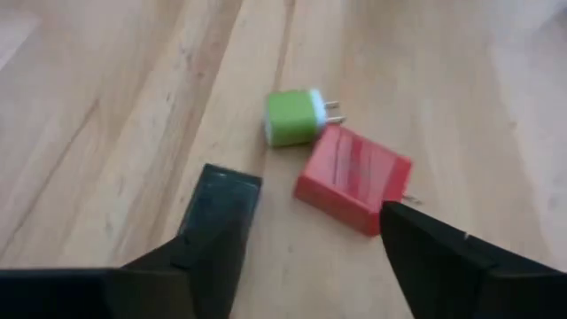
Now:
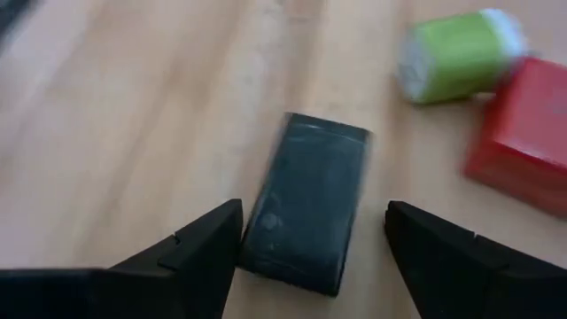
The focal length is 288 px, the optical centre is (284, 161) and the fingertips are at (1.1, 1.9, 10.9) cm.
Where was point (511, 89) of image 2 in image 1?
[317, 143]
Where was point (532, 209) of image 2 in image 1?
[333, 218]
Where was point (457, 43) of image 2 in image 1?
[289, 112]
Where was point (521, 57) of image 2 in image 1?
[325, 123]
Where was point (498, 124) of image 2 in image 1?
[306, 165]
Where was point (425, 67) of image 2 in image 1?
[272, 124]
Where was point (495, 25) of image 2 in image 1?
[314, 100]
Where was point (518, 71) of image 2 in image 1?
[324, 131]
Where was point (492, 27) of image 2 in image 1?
[312, 101]
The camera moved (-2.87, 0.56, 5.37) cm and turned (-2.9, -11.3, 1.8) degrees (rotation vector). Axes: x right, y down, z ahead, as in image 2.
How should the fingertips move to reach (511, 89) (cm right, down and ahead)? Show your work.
Same point in image 1: (317, 143)
Lens distortion: small
Without the rotation = (317, 143) rotated by (2.9, 11.3, -1.8) degrees = (376, 125)
Disparity in x = 376 - 511 = -135 px
Pixels from centre = 376 - 284 = 92 px
Depth = (focal length × move right - pixels from centre × move ahead) / disparity = (288 × (-2.87) - 92 × 5.37) / (-135) = (-826.56 - 494.04) / (-135) = -1320.6 / (-135) = 9.8 cm
Right of the camera = (x - centre x) × depth / focal length = (511 - 284) × 9.8 / 288 = 7.7 cm
Down from the camera = (y - centre y) × depth / focal length = (89 - 161) × 9.8 / 288 = -2.5 cm
From the fingertips = (right, down, depth) - fingertips = (7.7, -2.5, 9.8) - (1.1, 1.9, 10.9) = (6.6, -4.4, -1.1) cm
Between the fingers? no
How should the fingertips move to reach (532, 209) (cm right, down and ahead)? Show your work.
Same point in image 1: (333, 218)
Lens distortion: small
Without the rotation = (333, 218) rotated by (2.9, 11.3, -1.8) degrees = (395, 203)
Disparity in x = 395 - 532 = -137 px
Pixels from centre = 395 - 284 = 111 px
Depth = (focal length × move right - pixels from centre × move ahead) / disparity = (288 × (-2.87) - 111 × 5.37) / (-137) = (-826.56 - 596.07) / (-137) = -1422.63 / (-137) = 10.4 cm
Right of the camera ≈ 9.1 cm
Down from the camera ≈ 1.8 cm
From the fingertips = (right, down, depth) - fingertips = (9.1, 1.8, 10.4) - (1.1, 1.9, 10.9) = (8.0, -0.1, -0.5) cm
Between the fingers? no
